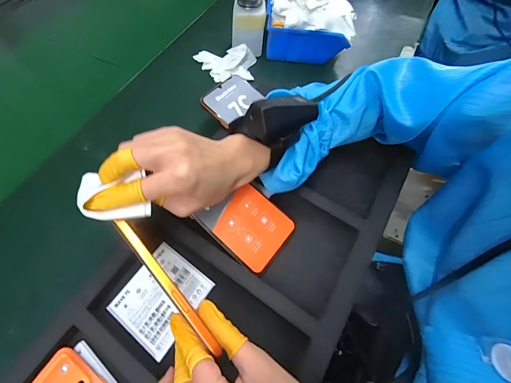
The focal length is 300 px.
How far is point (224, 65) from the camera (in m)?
0.495
